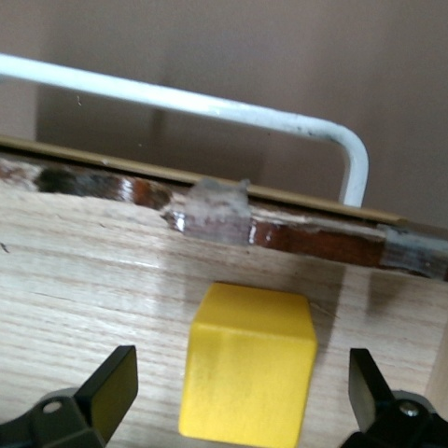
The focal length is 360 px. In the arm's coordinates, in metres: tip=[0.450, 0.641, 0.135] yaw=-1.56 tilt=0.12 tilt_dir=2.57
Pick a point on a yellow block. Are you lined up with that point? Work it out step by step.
Yellow block: pixel (248, 364)
Going straight down, the gripper lands at: (246, 356)
Offset right in the image: about 0.004 m
Offset up in the image: about 0.013 m, after correcting for the viewing angle (in raw pixels, the point is below the landing spot)
Image right, in the arm's axes = (cos(yaw), sin(yaw)) = (cos(-1.56), sin(-1.56)) = (0.011, -1.000)
Image up, in the arm's axes = (-sin(yaw), cos(yaw)) = (1.000, 0.011)
Move = offset right * image right + offset up * image up = 0.004 * (0.011, -1.000) + 0.013 * (1.000, 0.011) = (0.013, -0.004) m
Goal = tip + move = (0.450, 0.641) + (0.013, -0.004) = (0.463, 0.637) m
Distance to move = sqrt(0.013^2 + (-0.004)^2) = 0.014 m
Lined up (within 0.02 m)? 0.014 < 0.02, so yes
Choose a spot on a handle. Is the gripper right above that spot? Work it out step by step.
Handle: pixel (248, 112)
Going straight down, the gripper lands at: (246, 356)
Offset right in the image: about 0.004 m
Offset up in the image: about 0.106 m
Image right, in the arm's axes = (cos(yaw), sin(yaw)) = (cos(-1.56), sin(-1.56)) = (0.011, -1.000)
Image up, in the arm's axes = (-sin(yaw), cos(yaw)) = (1.000, 0.011)
Move = offset right * image right + offset up * image up = 0.004 * (0.011, -1.000) + 0.106 * (1.000, 0.011) = (0.106, -0.003) m
Goal = tip + move = (0.450, 0.641) + (0.106, -0.003) = (0.556, 0.638) m
Distance to move = sqrt(0.106^2 + (-0.003)^2) = 0.106 m
Lined up (within 0.02 m)? 0.106 >= 0.02, so no
